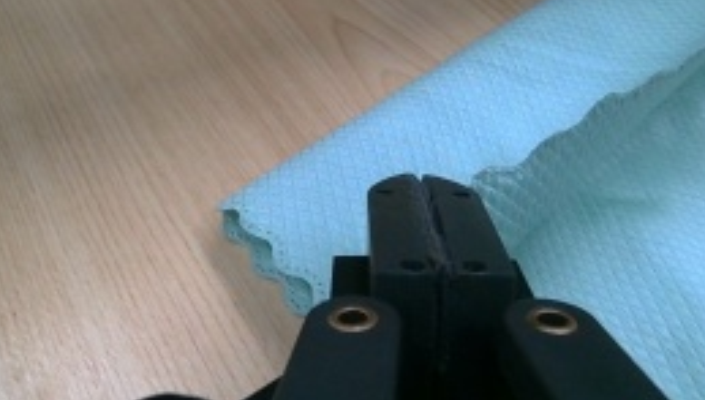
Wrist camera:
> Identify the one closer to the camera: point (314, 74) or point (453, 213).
Point (453, 213)
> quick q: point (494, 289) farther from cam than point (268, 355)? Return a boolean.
False
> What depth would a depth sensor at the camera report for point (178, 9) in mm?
Around 212 mm
